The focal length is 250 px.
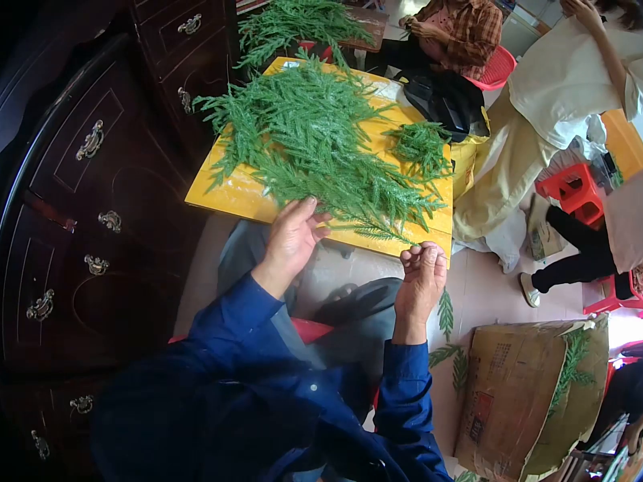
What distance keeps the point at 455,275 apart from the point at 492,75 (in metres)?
1.04

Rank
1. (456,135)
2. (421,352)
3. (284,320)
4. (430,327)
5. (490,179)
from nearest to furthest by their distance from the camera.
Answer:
1. (421,352)
2. (284,320)
3. (456,135)
4. (490,179)
5. (430,327)

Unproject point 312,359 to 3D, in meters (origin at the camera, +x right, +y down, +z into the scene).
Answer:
(-0.021, 0.238, 0.458)

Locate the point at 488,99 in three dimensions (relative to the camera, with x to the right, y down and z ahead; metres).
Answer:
(0.816, -0.719, 0.877)

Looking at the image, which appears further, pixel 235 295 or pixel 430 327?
pixel 430 327

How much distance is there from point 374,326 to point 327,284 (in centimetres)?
50.8

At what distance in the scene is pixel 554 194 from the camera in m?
1.16

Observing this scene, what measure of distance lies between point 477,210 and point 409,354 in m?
0.80

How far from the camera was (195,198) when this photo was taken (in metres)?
0.49

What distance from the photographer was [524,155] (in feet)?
1.86

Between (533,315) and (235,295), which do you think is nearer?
(235,295)

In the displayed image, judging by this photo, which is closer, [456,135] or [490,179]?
[456,135]

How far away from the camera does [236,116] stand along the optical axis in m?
0.51

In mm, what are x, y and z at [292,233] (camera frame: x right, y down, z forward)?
(-42, -10, 351)

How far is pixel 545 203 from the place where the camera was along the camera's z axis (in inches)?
35.10

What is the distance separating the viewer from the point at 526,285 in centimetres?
101.5

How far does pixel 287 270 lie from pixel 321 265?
0.64m

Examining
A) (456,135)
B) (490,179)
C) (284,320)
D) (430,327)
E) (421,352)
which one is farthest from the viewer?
(430,327)

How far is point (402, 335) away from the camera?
358mm

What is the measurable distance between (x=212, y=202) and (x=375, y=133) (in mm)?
423

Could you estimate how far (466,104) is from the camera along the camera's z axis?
0.58m

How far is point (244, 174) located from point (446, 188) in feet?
1.57

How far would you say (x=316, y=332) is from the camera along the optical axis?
60.3cm
